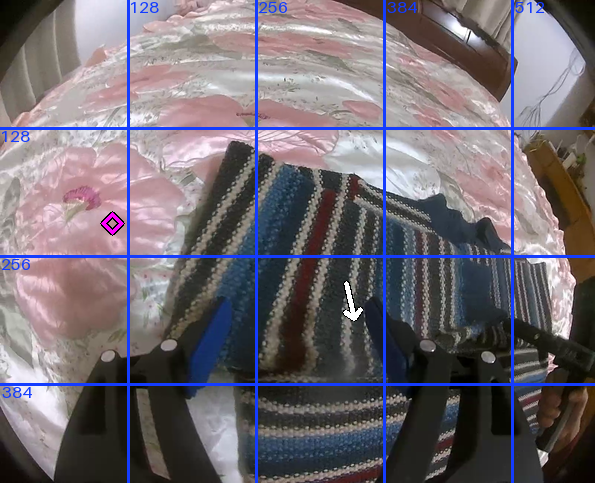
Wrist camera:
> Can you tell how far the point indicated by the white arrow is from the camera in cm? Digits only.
15.4
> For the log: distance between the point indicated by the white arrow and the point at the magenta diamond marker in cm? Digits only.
20.0
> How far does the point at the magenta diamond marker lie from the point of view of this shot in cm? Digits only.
13.5
